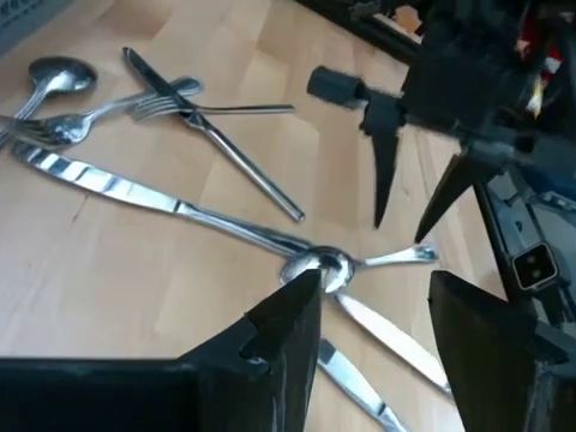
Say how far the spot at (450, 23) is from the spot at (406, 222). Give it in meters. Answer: 0.21 m
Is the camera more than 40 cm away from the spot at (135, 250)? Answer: No
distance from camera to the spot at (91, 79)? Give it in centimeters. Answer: 32 cm
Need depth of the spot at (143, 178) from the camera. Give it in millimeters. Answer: 292 mm
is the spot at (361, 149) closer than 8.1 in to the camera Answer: No
